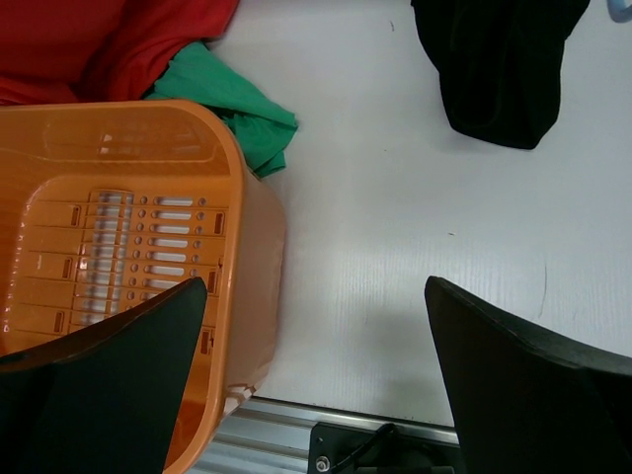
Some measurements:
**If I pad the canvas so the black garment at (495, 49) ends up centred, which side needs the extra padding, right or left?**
right

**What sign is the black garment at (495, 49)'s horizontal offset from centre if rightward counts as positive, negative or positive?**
positive

